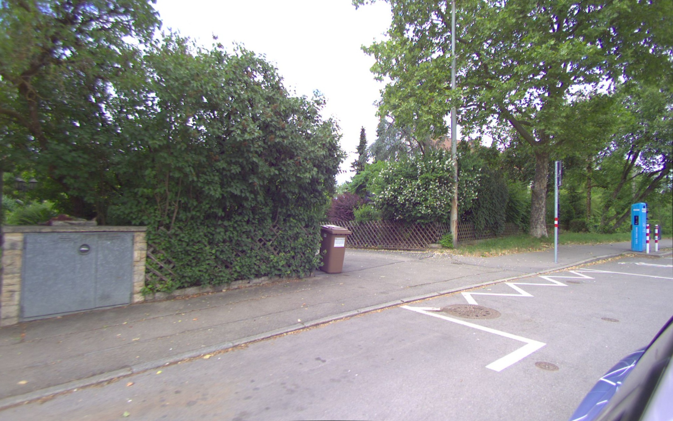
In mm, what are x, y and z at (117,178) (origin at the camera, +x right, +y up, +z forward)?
(-3410, 424, 5542)

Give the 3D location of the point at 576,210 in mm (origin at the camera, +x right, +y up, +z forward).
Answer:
(20704, -325, 29495)

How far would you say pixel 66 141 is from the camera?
5235 millimetres

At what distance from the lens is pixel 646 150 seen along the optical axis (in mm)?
21132

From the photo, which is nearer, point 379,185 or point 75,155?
point 75,155

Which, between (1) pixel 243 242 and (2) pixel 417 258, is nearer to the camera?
(1) pixel 243 242

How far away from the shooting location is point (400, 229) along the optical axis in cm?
1352

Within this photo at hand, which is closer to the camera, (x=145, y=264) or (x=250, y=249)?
(x=145, y=264)

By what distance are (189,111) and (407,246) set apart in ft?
32.7

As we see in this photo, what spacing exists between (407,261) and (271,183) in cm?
468

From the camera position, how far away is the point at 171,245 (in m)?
5.56

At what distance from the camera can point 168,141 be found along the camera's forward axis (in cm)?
503

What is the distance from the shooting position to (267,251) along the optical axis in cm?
687

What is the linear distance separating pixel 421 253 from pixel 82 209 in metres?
9.44

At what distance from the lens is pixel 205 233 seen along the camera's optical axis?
19.6 feet

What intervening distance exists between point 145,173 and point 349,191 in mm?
12163

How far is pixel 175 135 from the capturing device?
507 centimetres

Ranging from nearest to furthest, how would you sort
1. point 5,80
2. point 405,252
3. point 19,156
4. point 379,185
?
point 5,80, point 19,156, point 405,252, point 379,185

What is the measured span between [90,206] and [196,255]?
1998mm

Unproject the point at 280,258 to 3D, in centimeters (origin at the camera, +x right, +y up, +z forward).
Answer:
(-102, -99, 688)

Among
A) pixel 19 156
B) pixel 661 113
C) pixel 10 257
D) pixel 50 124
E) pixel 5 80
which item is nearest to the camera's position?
pixel 5 80

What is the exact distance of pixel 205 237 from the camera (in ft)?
19.6

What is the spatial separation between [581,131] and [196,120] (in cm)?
1427
